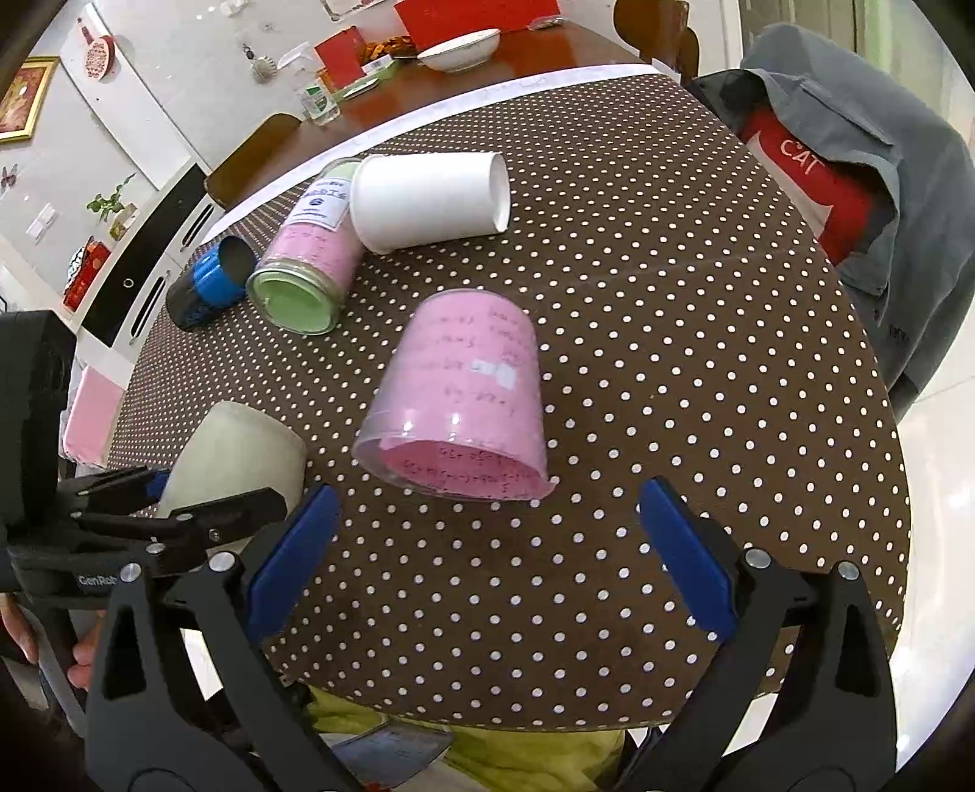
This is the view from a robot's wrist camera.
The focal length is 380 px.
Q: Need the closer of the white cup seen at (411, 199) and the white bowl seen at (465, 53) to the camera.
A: the white cup
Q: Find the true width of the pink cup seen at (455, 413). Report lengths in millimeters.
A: 59 mm
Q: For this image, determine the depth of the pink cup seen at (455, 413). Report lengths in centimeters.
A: 11.3 cm
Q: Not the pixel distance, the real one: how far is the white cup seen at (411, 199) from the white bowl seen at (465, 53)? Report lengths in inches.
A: 22.0 in
